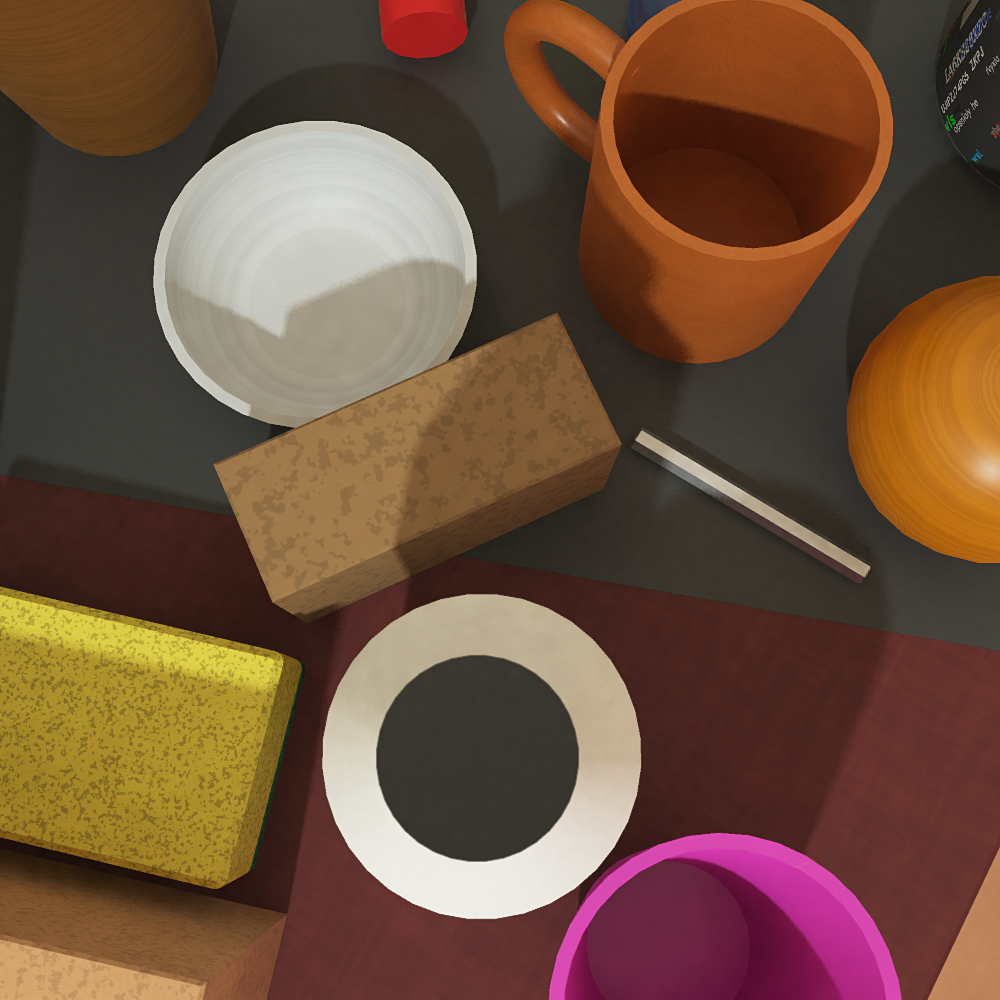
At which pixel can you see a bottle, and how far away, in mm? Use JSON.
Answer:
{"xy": [481, 756], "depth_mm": 189}

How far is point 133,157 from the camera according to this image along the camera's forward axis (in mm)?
380

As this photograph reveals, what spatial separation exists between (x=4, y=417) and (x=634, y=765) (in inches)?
8.79

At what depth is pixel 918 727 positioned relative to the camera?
13.81 inches

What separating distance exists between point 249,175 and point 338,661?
0.451 feet

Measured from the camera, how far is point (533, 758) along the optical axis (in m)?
0.189

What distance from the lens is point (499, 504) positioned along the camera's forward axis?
31.0 cm

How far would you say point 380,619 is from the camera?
0.356 m

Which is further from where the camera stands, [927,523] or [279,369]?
[279,369]

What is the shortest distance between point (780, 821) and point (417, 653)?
0.164m

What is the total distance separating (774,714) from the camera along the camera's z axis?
0.351m

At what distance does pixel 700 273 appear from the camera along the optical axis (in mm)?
301

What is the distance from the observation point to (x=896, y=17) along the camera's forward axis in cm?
38.9

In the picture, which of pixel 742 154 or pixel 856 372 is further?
pixel 742 154

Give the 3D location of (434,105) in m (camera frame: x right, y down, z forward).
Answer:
(-0.020, -0.118, 0.383)

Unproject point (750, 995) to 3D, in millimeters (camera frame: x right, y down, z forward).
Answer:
(64, 126, 327)

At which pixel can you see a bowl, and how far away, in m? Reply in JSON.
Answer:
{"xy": [313, 270], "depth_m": 0.370}

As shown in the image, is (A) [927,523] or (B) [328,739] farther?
(A) [927,523]

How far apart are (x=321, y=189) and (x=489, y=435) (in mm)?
107
